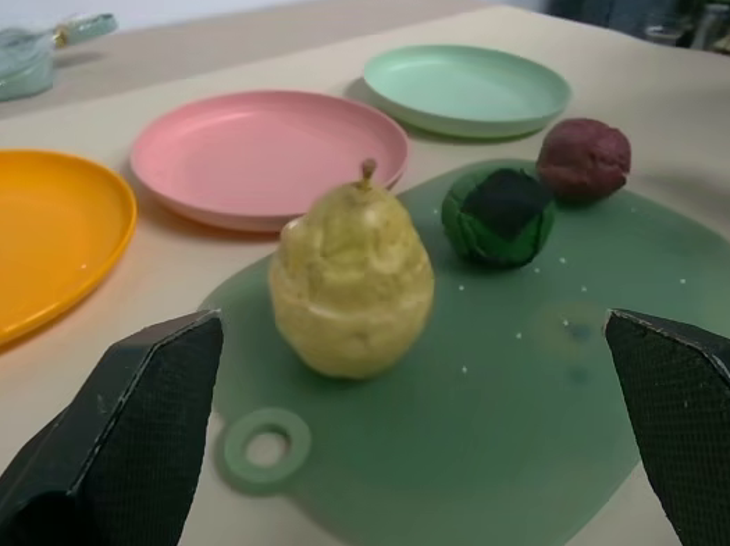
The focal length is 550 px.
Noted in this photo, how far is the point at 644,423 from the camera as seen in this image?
0.089 m

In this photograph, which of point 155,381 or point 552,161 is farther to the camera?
point 552,161

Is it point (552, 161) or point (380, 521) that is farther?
point (552, 161)

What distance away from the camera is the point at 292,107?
1.492 ft

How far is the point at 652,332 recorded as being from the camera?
0.088 metres

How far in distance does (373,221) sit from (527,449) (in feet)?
0.362

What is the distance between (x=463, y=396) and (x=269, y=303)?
0.107 metres

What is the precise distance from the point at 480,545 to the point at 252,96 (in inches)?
14.88

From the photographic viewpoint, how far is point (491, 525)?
0.638ft

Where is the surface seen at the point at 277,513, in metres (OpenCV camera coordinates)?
(-0.031, 0.086, 0.195)

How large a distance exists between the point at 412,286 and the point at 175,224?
0.184m

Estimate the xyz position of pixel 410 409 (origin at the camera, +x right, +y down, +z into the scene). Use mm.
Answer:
(19, 58, 233)

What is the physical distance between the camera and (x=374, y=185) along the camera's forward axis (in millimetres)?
217

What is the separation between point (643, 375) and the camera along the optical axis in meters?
0.090

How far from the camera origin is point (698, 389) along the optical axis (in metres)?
0.074

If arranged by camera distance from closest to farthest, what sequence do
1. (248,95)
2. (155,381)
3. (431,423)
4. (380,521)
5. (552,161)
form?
(155,381), (380,521), (431,423), (552,161), (248,95)

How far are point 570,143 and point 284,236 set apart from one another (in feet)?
0.716

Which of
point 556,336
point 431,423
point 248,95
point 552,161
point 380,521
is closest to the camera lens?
point 380,521

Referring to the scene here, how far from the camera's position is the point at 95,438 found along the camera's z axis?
0.060 metres

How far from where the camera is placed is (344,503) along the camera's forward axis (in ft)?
0.651

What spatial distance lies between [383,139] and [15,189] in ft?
0.825

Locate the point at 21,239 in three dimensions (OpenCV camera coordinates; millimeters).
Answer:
(-198, -19, 315)
